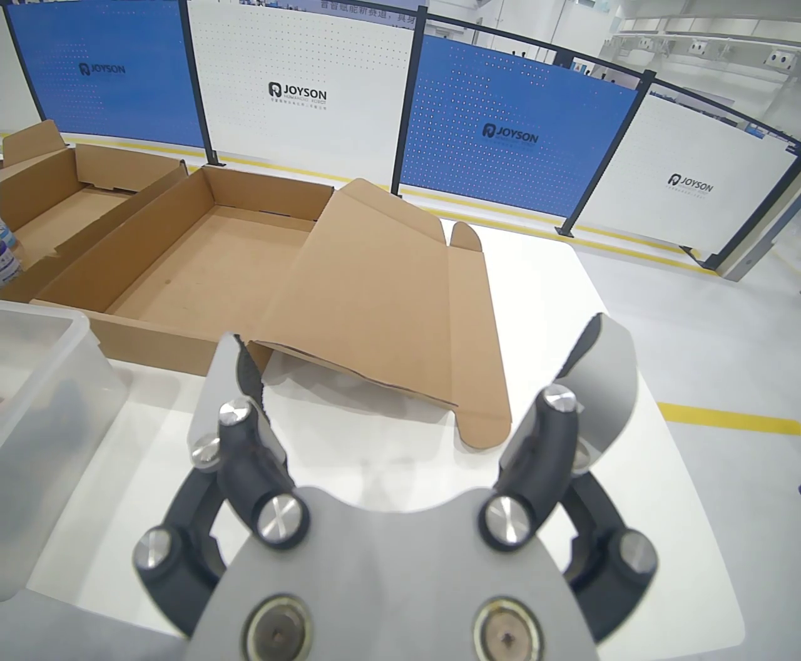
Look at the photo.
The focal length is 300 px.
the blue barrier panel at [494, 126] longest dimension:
139.0 centimetres
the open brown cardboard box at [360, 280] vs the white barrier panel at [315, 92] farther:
the white barrier panel
